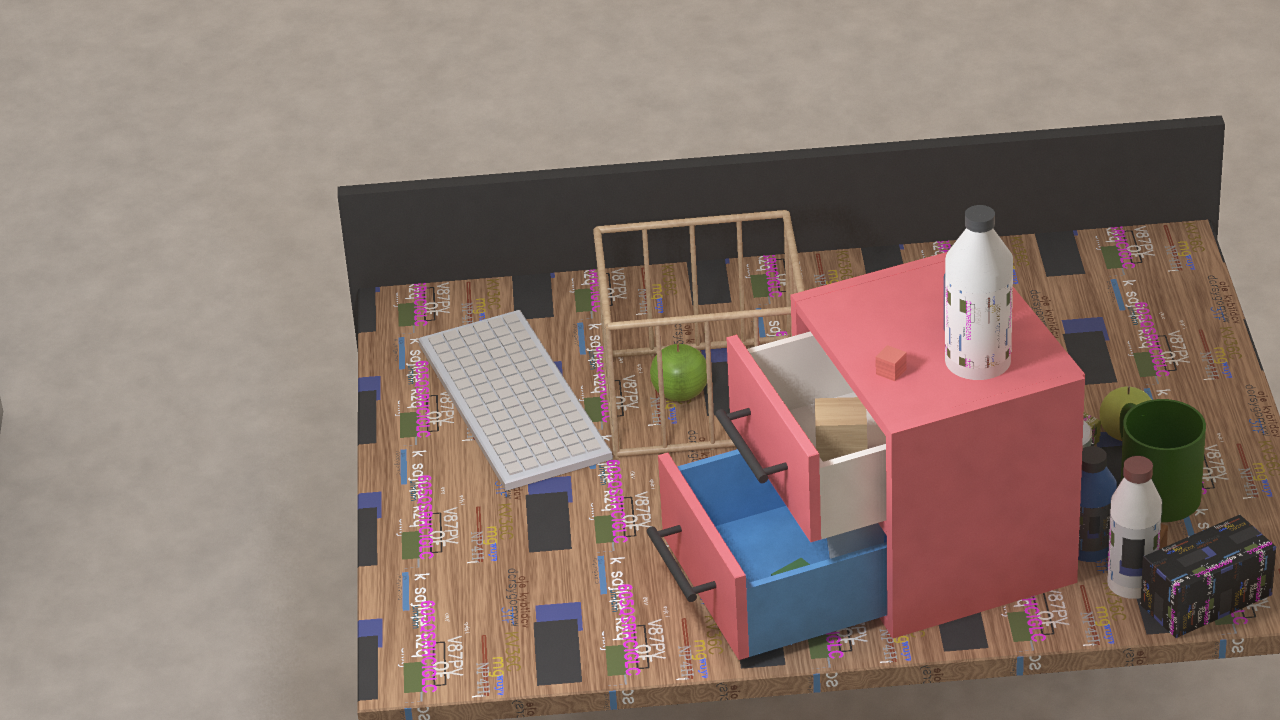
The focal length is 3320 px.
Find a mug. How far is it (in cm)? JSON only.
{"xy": [1167, 450], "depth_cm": 358.8}
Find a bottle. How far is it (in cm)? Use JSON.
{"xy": [1133, 527], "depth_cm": 349.4}
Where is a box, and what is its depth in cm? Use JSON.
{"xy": [1207, 575], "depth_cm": 347.2}
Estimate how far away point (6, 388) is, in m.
4.968
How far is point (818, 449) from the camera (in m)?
3.491
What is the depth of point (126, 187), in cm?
537.7
